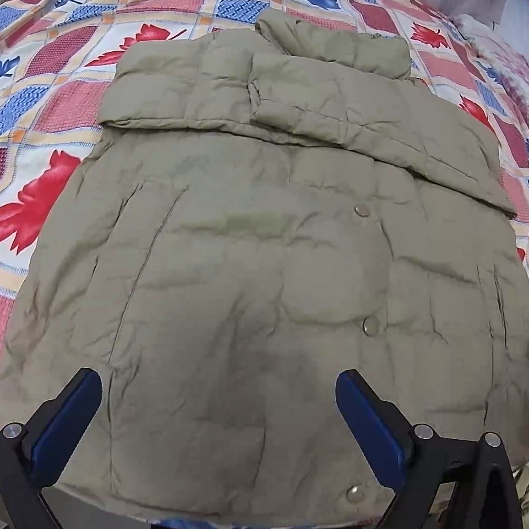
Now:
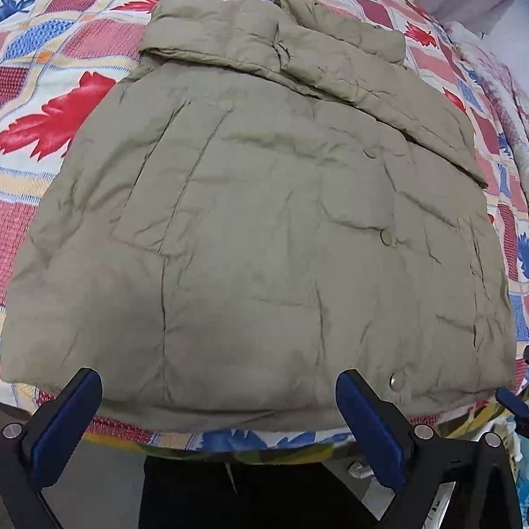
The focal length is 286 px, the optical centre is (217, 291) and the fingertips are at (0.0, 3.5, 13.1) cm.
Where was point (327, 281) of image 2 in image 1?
[276, 397]
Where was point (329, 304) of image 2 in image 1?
[275, 422]
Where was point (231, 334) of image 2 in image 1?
[168, 447]
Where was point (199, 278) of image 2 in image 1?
[142, 392]
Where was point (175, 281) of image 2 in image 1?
[120, 393]
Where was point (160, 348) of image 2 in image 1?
[107, 452]
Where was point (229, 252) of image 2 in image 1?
[170, 366]
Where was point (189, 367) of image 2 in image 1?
[131, 471]
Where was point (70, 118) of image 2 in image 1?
[41, 207]
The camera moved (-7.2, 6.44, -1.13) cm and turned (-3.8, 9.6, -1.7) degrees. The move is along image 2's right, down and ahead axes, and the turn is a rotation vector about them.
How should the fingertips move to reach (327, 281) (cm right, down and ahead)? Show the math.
Same point in image 1: (276, 397)
Lens distortion: small
Without the rotation = (276, 397) rotated by (3.8, -9.6, 1.7) degrees = (224, 375)
Shift in x = 224 - 327 = -103 px
Pixels from centre = 224 - 217 = 7 px
Depth = (focal length * move right - pixels from centre * move ahead) / shift = (286 * (-7.2) - 7 * (-1.13)) / (-103) = (-2059.2 - (-7.91)) / (-103) = -2051.29 / (-103) = 19.9 cm
Right of the camera ~ 8.1 cm
Down from the camera ~ -0.7 cm
Offset = (right, down, depth) - fingertips = (8.1, -0.7, 19.9) - (0.0, 3.5, 13.1) = (8.1, -4.2, 6.8) cm
Between the fingers? no
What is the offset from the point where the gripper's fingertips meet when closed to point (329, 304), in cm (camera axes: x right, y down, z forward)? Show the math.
Same point in image 1: (275, 422)
Lens distortion: noticeable, but triangulation still works here
Without the rotation = (275, 422) rotated by (3.8, -9.6, 1.7) degrees = (222, 398)
Shift in x = 222 - 329 = -107 px
Pixels from centre = 222 - 217 = 5 px
Depth = (focal length * move right - pixels from centre * move ahead) / shift = (286 * (-7.2) - 5 * (-1.13)) / (-107) = (-2059.2 - (-5.65)) / (-107) = -2053.55 / (-107) = 19.2 cm
Right of the camera ~ 8.0 cm
Down from the camera ~ 1.0 cm
Offset = (right, down, depth) - fingertips = (8.0, 1.0, 19.2) - (0.0, 3.5, 13.1) = (8.0, -2.5, 6.1) cm
Between the fingers? no
